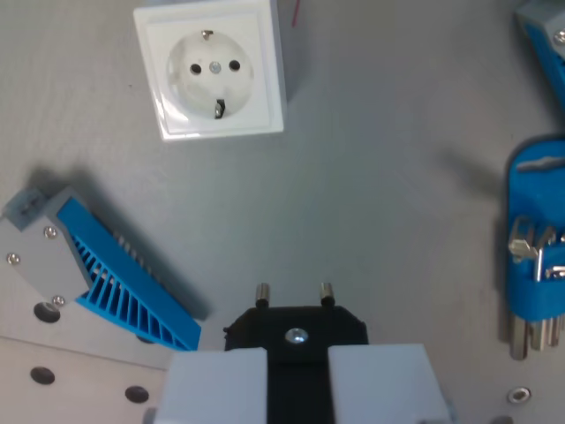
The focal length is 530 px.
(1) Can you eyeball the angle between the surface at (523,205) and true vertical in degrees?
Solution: Roughly 75 degrees
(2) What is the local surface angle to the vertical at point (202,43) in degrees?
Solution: Roughly 39 degrees
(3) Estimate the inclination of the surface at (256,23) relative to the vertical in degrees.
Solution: Roughly 72 degrees
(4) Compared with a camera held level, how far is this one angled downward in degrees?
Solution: Roughly 63 degrees
